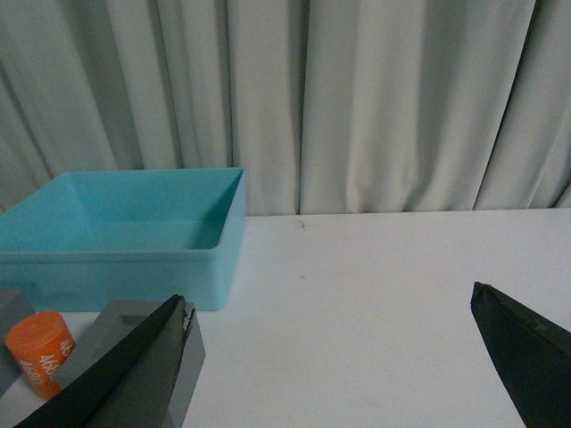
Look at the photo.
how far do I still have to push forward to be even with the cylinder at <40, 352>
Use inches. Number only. 5.4
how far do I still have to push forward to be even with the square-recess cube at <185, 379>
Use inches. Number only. 5.6
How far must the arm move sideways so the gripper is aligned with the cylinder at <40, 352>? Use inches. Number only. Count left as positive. 9.0
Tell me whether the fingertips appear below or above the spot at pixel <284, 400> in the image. above
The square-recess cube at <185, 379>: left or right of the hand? left
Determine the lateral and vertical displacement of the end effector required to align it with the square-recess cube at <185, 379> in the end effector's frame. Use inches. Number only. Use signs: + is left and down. [4.2, 9.3]
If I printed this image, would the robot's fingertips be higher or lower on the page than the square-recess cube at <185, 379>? higher
